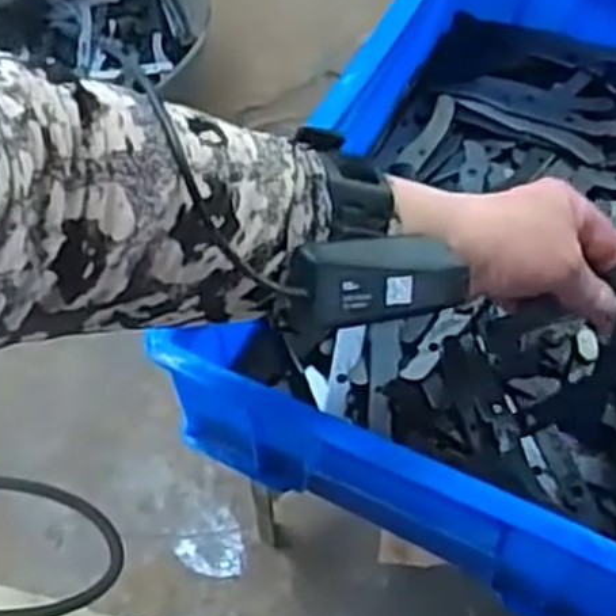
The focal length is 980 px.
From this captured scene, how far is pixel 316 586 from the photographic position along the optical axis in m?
1.227

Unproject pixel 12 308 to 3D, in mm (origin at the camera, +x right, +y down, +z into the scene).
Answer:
(-93, 1, 309)

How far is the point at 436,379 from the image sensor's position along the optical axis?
1.875ft

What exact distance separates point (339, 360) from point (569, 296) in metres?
0.148

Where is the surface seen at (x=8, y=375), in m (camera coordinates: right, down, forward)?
(-0.400, 0.091, 1.309)

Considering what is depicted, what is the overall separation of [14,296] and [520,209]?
26.3 cm

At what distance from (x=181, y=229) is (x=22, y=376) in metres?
1.033

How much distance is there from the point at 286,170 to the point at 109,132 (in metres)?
0.085

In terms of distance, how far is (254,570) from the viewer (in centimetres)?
123.7

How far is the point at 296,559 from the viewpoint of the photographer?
1.232 metres

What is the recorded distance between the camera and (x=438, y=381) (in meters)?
0.572

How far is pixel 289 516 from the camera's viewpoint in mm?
1229

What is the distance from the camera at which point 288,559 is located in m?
1.232

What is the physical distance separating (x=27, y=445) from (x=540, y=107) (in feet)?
2.853

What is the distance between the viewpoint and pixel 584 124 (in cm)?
67.1

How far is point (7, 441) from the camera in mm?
1293

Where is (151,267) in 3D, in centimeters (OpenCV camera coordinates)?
(-5.5, -1.4, 34.3)
